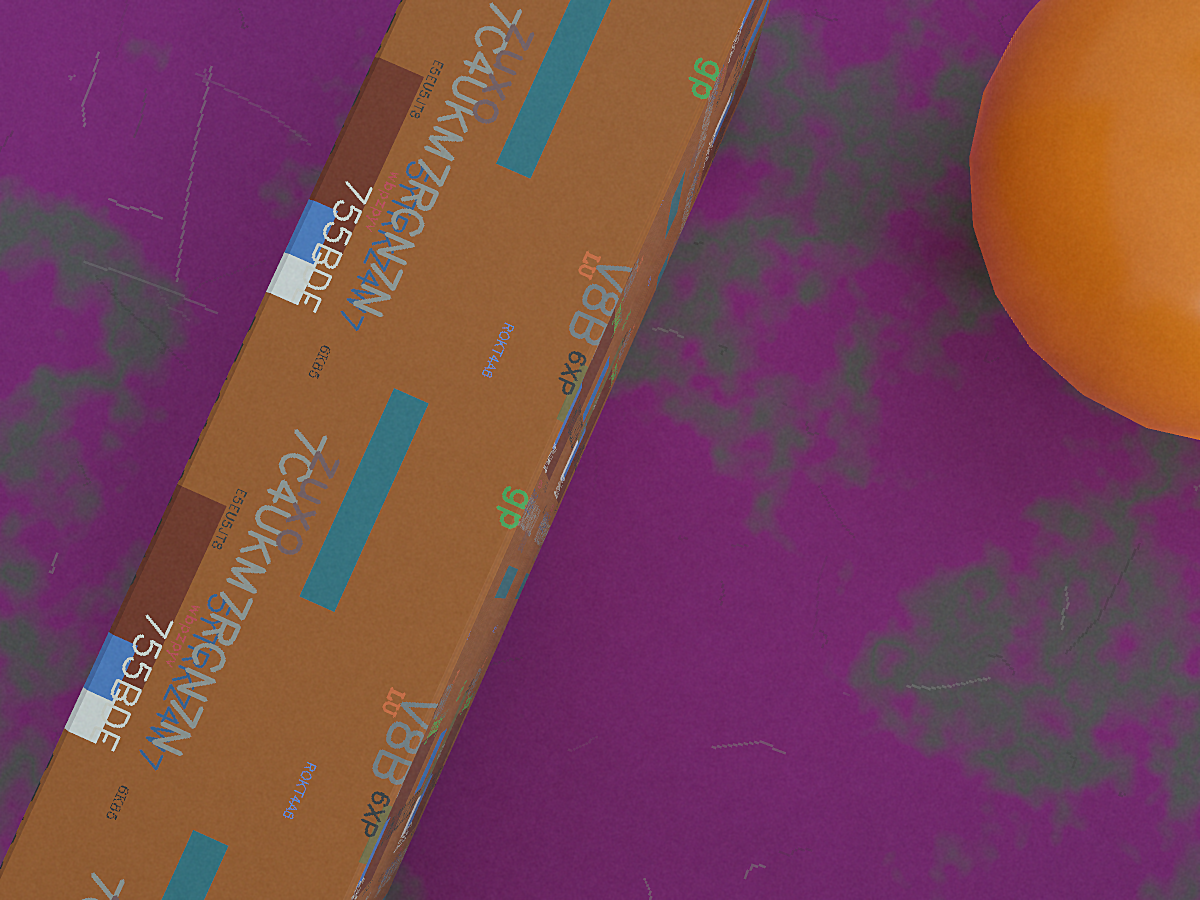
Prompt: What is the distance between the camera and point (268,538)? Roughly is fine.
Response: about 217 mm

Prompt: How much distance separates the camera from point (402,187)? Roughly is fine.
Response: about 220 mm

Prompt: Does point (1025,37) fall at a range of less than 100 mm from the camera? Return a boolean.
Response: false

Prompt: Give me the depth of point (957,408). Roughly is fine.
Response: about 307 mm

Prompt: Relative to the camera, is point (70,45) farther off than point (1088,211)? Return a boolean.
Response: true

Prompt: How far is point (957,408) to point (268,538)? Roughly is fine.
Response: about 135 mm

